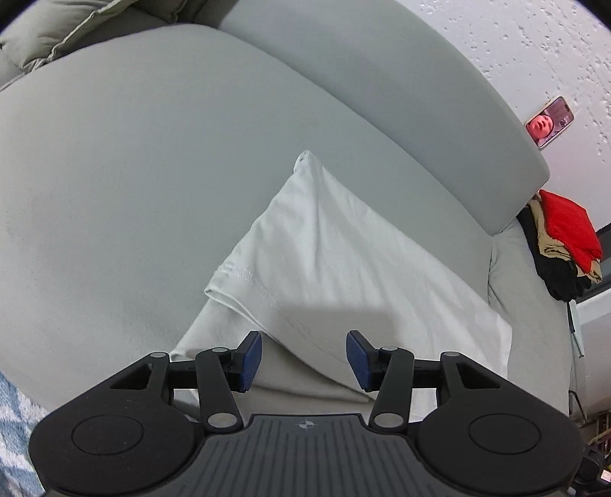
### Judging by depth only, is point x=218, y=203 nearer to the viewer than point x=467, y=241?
Yes.

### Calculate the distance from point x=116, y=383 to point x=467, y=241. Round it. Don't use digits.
Fifty-four centimetres.

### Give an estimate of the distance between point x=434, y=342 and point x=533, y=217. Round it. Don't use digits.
Fifty-three centimetres.

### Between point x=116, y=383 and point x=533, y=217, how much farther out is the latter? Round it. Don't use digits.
Forty-six centimetres.

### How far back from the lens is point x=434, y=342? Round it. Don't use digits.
Twenty-eight centimetres.

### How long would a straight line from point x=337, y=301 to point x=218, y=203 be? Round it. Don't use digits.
Thirteen centimetres.

